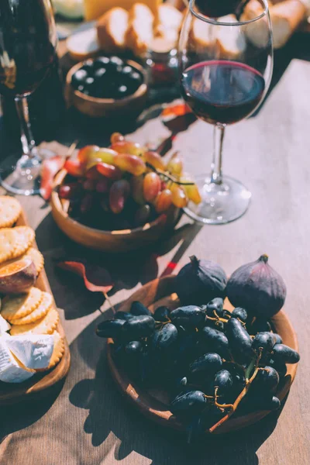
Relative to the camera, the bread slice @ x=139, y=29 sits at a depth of 1.18 metres.
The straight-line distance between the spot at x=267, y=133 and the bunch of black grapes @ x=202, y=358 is 0.48 metres.
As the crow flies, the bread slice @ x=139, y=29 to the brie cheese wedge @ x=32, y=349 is 0.64 metres.
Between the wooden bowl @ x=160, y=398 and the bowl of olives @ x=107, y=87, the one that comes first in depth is the wooden bowl.
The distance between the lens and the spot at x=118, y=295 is 0.85 metres.
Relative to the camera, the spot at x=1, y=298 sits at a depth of 0.77 metres.
